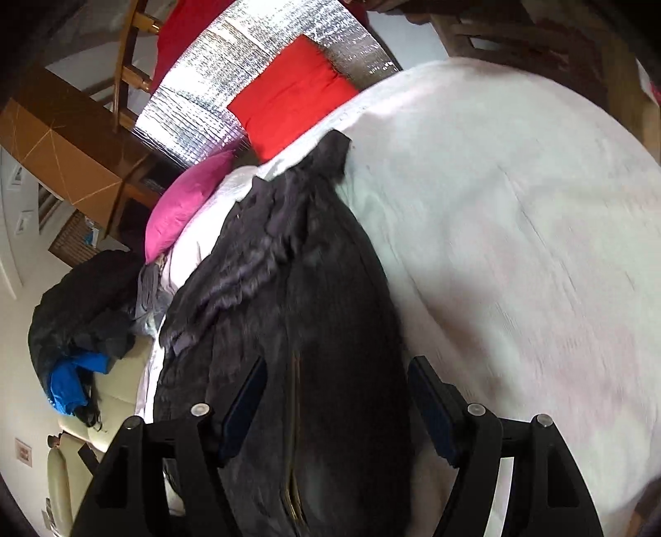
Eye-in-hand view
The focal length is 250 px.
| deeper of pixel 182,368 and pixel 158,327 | Pixel 158,327. |
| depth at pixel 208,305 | 345 mm. |
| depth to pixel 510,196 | 166 mm. |
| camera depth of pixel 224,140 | 896 mm. |
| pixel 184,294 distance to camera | 408 mm. |
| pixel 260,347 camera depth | 245 mm. |
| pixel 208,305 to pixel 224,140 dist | 921 mm. |
